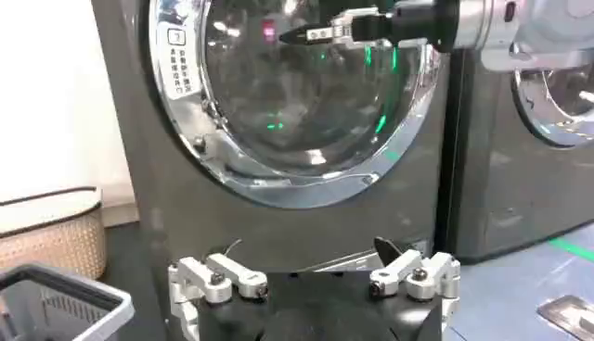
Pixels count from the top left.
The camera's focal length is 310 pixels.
- the spot at pixel (48,156) / the spot at pixel (109,160) distance (centimeters): 19.3
- the spot at pixel (397,197) observed depth (centimeters): 76.7
- the spot at pixel (129,195) camera distance (centimeters): 123.5
- the spot at pixel (4,183) camera range (centimeters): 106.8
- the spot at pixel (474,56) → the spot at pixel (129,195) length (centimeters): 126.8
- the spot at pixel (48,156) depth (centimeters): 110.5
- farther of the spot at pixel (109,160) and the spot at pixel (425,61): spot at pixel (109,160)
- measured depth of the spot at pixel (474,56) (centimeters): 71.4
